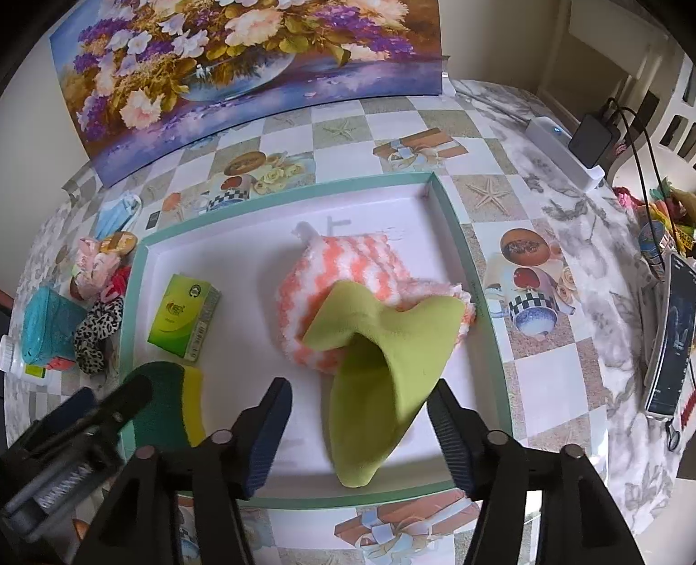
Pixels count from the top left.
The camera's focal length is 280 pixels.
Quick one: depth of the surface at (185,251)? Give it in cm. 24.6 centimeters
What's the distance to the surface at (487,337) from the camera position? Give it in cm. 16.4 centimeters
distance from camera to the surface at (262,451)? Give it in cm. 7.3 centimeters
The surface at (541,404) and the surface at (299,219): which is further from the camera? The surface at (299,219)
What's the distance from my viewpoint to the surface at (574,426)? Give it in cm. 14.4 centimeters
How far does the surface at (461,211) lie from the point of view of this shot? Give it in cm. 23.4 centimeters
